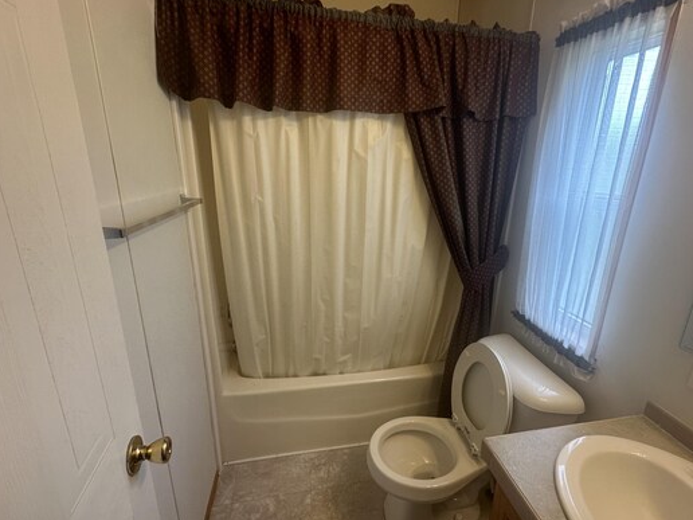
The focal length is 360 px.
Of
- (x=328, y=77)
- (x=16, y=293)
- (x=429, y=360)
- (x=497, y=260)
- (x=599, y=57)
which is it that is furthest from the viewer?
(x=429, y=360)

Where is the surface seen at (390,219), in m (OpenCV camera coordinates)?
(0.22, -0.19, 1.72)

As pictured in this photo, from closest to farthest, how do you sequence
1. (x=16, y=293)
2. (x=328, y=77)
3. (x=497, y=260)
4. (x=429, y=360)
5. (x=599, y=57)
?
(x=16, y=293) < (x=599, y=57) < (x=328, y=77) < (x=497, y=260) < (x=429, y=360)

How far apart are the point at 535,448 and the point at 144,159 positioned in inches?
52.6

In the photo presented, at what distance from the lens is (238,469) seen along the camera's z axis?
73.6 inches

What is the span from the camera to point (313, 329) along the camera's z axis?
6.06ft

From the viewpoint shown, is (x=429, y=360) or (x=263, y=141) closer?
(x=263, y=141)

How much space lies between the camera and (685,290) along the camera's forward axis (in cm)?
91

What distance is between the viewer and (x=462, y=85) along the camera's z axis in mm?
1486

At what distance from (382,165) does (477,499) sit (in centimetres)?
162

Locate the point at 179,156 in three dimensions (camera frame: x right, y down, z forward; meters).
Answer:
(-0.63, -0.39, 1.42)

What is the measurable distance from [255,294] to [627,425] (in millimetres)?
1507

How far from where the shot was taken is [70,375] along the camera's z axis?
502 millimetres

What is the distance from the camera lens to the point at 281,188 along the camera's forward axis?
1616mm

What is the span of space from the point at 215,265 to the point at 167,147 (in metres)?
0.68

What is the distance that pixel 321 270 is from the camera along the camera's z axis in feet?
5.78

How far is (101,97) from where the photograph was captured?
0.87m

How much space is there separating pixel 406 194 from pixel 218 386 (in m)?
1.29

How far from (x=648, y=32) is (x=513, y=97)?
21.3 inches

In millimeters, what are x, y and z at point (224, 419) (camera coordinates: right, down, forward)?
(-603, 807, 1829)

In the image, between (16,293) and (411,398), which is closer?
(16,293)

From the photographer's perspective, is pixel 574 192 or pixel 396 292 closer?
pixel 574 192

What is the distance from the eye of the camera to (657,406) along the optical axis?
38.3 inches
